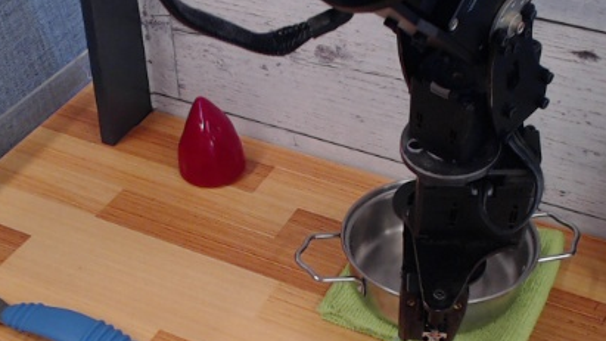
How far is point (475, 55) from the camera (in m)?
0.303
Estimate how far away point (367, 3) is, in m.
0.247
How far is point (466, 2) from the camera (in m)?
0.279
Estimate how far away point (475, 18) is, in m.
0.288
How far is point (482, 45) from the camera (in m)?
0.300
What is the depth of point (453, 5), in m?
0.280
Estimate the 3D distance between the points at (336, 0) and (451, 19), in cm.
4.7
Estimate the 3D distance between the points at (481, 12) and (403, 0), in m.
0.053
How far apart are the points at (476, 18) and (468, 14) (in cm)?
0.6
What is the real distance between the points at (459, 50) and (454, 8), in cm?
1.7
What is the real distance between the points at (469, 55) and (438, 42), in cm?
2.5
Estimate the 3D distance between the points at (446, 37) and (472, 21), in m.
0.013
